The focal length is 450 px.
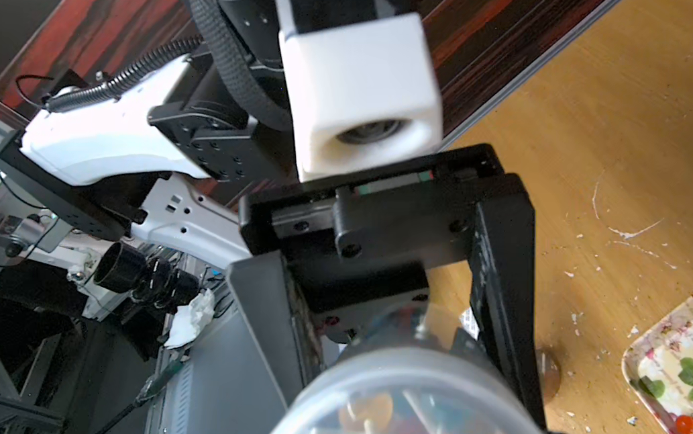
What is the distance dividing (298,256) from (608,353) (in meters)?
0.38

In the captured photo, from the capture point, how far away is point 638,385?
1.216 ft

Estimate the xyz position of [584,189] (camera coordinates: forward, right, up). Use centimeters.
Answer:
(51.6, 29.1, 3.1)

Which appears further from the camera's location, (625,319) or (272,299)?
(625,319)

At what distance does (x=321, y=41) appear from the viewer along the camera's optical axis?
85mm

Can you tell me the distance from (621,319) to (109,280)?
0.93 m

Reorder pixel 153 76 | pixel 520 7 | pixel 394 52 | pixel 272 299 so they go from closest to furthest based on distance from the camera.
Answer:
pixel 394 52 < pixel 272 299 < pixel 153 76 < pixel 520 7

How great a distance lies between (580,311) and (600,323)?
24 millimetres

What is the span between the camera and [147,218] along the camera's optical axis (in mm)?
448

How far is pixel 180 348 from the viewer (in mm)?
952

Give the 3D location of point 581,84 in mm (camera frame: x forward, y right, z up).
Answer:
(599, 334, 175)

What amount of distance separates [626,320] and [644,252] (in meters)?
0.07

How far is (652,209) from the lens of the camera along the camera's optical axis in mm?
445

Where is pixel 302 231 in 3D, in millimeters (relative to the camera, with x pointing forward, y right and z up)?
(159, -14, -5)

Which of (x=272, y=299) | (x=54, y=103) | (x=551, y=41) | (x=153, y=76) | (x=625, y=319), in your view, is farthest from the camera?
(x=551, y=41)

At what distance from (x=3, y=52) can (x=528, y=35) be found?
75.8cm

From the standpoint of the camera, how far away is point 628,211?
0.46 m

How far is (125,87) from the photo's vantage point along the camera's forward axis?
34.6 centimetres

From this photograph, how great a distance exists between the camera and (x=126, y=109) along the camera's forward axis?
33.1 centimetres

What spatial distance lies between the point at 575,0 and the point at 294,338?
773 millimetres

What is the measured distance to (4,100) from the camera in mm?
669

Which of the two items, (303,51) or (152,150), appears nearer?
(303,51)

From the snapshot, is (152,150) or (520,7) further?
(520,7)
